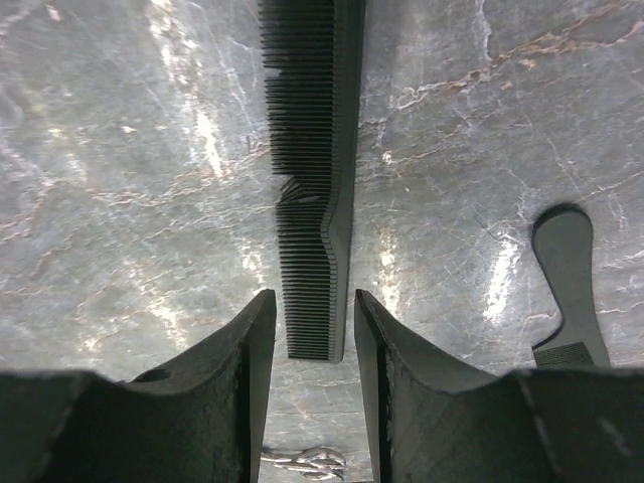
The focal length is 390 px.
In terms of distance to the camera, between the point at (202,188) and the point at (182,92) the larger belongs to the point at (202,188).
Of the point at (436,129) and the point at (183,259), the shallower in depth is the point at (436,129).
Of the two, the point at (398,33) and the point at (618,186), the one nearest the camera is the point at (398,33).
Relative to the camera, the point at (640,138) sits at a depth of one hundred twenty-five millimetres.
